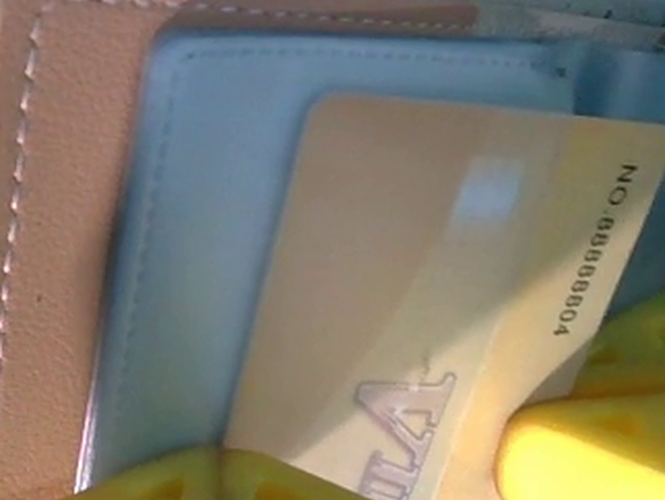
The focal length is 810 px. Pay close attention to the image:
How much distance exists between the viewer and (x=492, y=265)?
10.5 cm

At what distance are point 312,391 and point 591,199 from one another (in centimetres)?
4.3

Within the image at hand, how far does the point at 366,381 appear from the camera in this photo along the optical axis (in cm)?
10.2

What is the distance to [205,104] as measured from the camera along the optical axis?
7.0 centimetres

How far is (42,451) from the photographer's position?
0.079 meters

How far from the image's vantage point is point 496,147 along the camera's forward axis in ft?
0.315

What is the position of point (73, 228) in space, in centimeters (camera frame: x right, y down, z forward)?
(-2.3, -0.2, 7.0)

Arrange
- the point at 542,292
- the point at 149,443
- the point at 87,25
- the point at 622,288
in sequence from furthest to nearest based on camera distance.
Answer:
1. the point at 622,288
2. the point at 542,292
3. the point at 149,443
4. the point at 87,25

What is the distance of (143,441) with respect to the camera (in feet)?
0.277

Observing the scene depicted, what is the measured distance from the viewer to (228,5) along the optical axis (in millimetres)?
70

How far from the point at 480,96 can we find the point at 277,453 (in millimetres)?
48

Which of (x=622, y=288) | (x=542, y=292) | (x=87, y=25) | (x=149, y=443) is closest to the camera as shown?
(x=87, y=25)

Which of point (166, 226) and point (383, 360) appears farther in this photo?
point (383, 360)

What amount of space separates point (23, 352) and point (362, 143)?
0.130ft

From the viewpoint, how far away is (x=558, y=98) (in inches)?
4.04

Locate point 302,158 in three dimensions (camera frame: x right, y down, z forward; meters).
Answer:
(-0.003, -0.009, 0.081)

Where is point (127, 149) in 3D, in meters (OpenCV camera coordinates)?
(-0.018, -0.009, 0.070)

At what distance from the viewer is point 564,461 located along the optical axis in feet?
0.371

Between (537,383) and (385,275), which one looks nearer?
(385,275)

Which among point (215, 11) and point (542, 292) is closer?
point (215, 11)

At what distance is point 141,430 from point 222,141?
3.2 centimetres

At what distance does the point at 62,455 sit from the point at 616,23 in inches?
3.86
